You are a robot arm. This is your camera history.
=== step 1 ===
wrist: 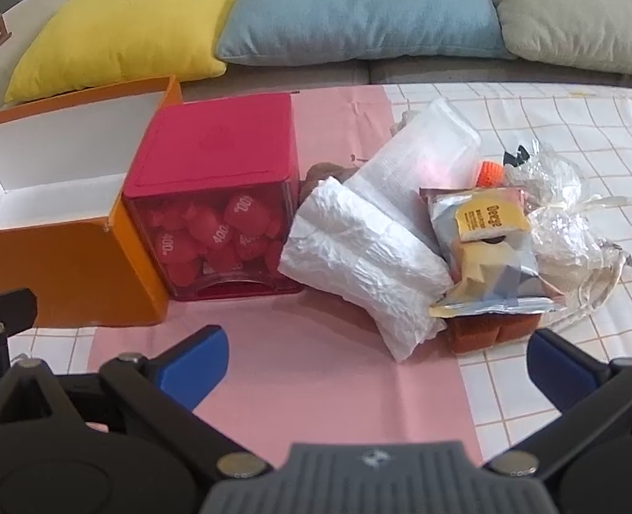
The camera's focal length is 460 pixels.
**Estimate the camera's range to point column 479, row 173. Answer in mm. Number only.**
388

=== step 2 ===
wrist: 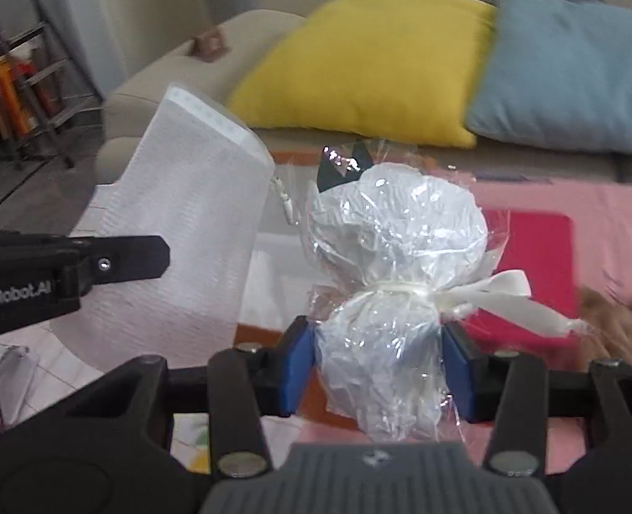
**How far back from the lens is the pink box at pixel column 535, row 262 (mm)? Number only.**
277

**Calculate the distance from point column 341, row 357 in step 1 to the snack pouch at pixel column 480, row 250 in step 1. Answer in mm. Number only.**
127

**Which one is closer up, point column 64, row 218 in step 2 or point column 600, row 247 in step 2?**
point column 600, row 247 in step 2

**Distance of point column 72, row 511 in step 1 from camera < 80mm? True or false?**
True

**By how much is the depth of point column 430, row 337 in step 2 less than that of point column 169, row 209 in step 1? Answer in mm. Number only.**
188

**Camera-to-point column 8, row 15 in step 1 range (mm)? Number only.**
917

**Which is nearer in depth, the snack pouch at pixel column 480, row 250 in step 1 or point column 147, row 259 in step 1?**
snack pouch at pixel column 480, row 250 in step 1

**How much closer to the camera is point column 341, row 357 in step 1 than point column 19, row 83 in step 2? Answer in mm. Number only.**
1468

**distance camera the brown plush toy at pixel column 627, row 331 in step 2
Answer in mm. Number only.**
276

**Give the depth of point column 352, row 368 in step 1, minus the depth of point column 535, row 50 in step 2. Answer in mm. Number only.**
-220

